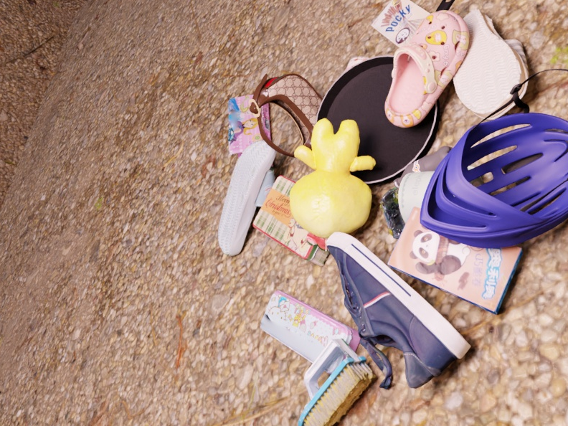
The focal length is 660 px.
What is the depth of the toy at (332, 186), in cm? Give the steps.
Endpoints: (325, 118), (325, 240)
Actual size ≈ 19.3 cm
Apparent size = 240 − 118 = 122 px
Distance = focal length × actual size / apparent size = 660 × 19.3 / 122 = 104.4 cm
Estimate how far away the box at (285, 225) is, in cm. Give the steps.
Endpoints: (258, 210), (328, 254)
Actual size ≈ 14.7 cm
Apparent size = √((328 − 258)² + (254 − 210)²) = 83 px
Distance = focal length × actual size / apparent size = 660 × 14.7 / 83 = 116.9 cm
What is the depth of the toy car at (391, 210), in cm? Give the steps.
Endpoints: (388, 190), (398, 238)
Actual size ≈ 7.6 cm
Apparent size = √((398 − 388)² + (238 − 190)²) = 49 px
Distance = focal length × actual size / apparent size = 660 × 7.6 / 49 = 102.4 cm
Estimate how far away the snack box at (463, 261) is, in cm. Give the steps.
Endpoints: (398, 237), (510, 282)
Actual size ≈ 15.5 cm
Apparent size = √((510 − 398)² + (282 − 237)²) = 121 px
Distance = focal length × actual size / apparent size = 660 × 15.5 / 121 = 84.5 cm
